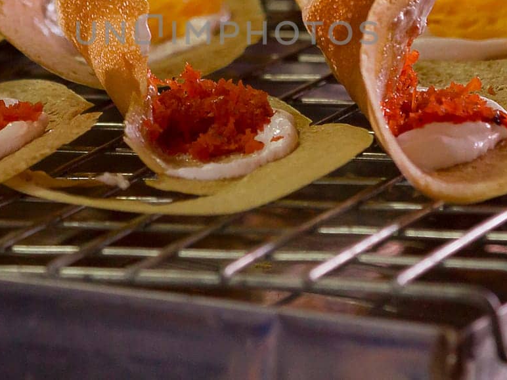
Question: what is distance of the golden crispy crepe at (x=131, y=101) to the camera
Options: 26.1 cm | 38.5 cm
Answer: 38.5 cm

